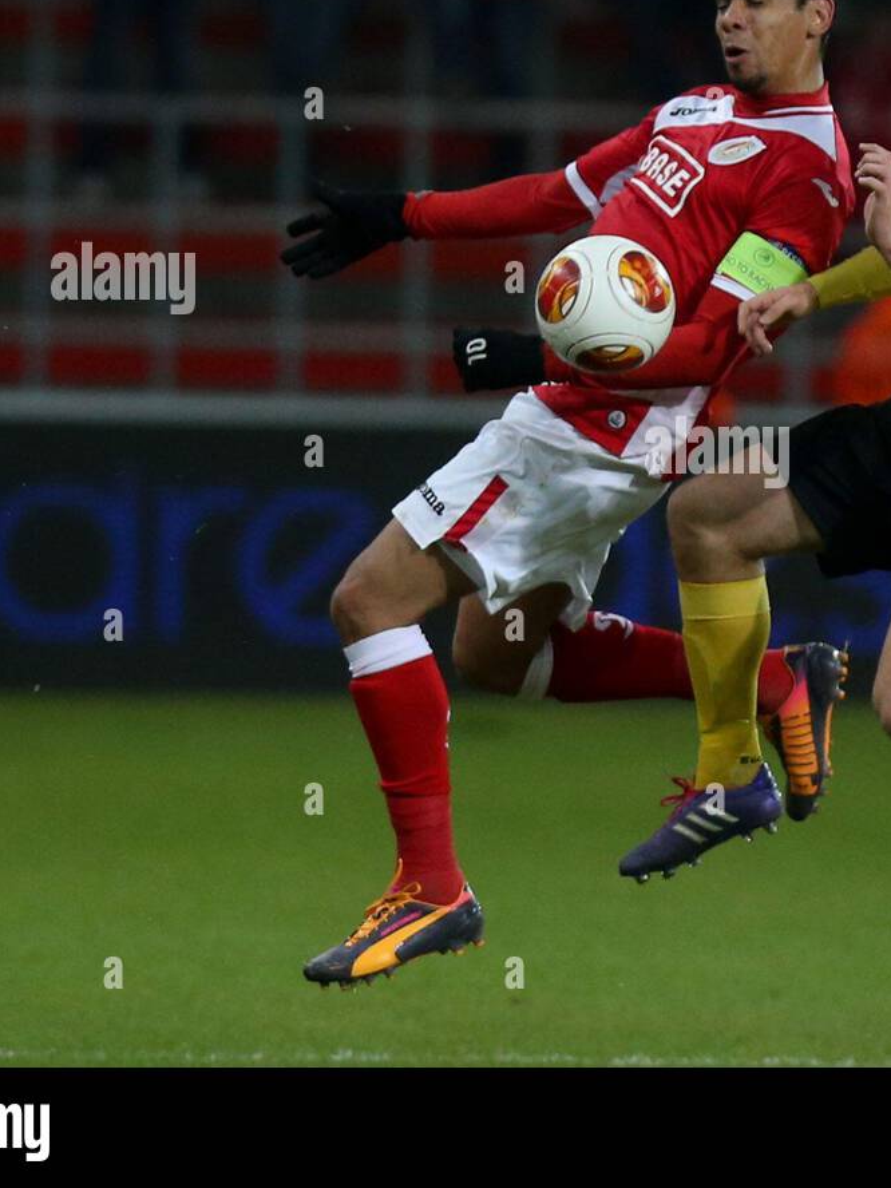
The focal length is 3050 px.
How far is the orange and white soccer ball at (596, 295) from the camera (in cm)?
657.8
